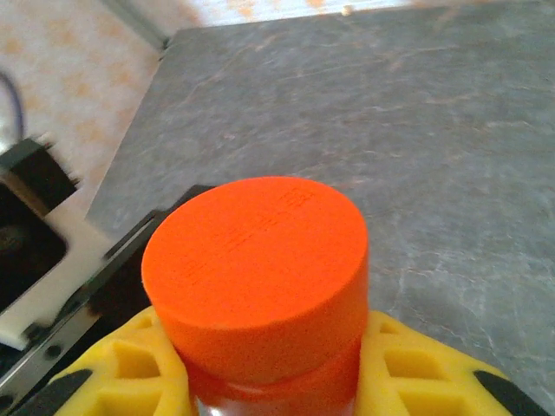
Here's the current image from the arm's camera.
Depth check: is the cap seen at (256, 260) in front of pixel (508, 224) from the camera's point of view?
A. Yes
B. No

A.

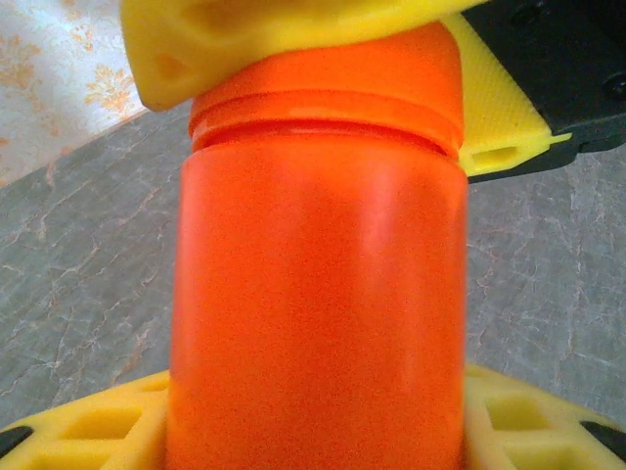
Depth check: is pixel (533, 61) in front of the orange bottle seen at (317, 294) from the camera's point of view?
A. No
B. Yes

A.

